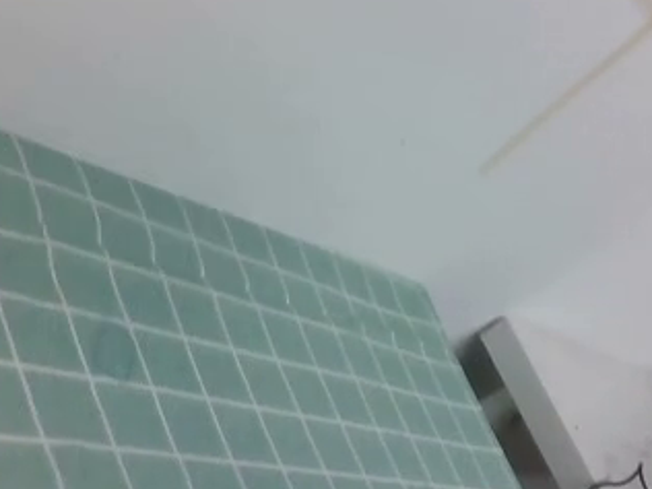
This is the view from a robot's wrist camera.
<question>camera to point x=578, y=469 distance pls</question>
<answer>about 106cm</answer>
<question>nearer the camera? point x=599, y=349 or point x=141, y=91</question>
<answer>point x=141, y=91</answer>
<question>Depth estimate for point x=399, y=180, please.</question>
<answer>about 87cm</answer>
